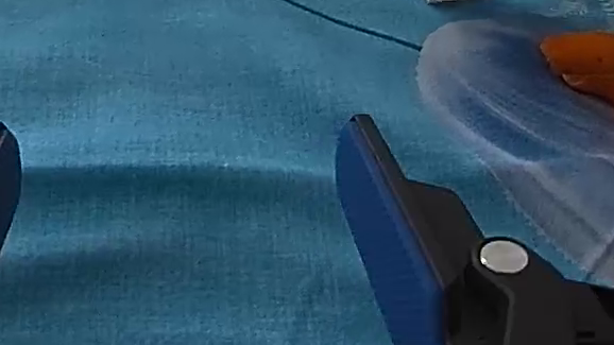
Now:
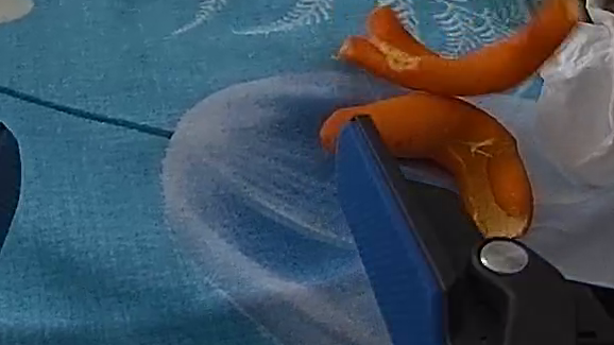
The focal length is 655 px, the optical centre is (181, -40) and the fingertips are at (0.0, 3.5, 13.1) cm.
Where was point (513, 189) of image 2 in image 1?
out of view
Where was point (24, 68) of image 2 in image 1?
out of view
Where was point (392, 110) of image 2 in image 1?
[581, 44]
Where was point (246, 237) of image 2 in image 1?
[485, 129]
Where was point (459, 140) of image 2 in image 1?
out of view
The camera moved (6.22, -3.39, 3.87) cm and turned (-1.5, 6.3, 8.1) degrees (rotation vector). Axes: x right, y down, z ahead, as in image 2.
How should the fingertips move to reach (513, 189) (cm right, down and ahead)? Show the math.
Match in image 1: out of view, so can't triangulate
Estimated depth ≈ 14.6 cm
Right of the camera ≈ 8.6 cm
Down from the camera ≈ 5.9 cm
Offset = (right, down, depth) - fingertips = (8.6, 5.9, 14.6) - (0.0, 3.5, 13.1) = (8.6, 2.4, 1.5) cm
If I closed now, would that point be between the fingertips? no
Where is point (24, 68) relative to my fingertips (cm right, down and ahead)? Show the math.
Match in image 1: out of view, so can't triangulate
Estimated depth ≈ 19.1 cm
Right of the camera = (x - centre x) × depth / focal length = (24 - 181) × 19.1 / 655 = -4.6 cm
Down from the camera = (y - centre y) × depth / focal length = (68 - (-40)) × 19.1 / 655 = 3.1 cm
Offset = (right, down, depth) - fingertips = (-4.6, 3.1, 19.1) - (0.0, 3.5, 13.1) = (-4.6, -0.4, 6.0) cm
If I closed now, would that point be between the fingertips? no
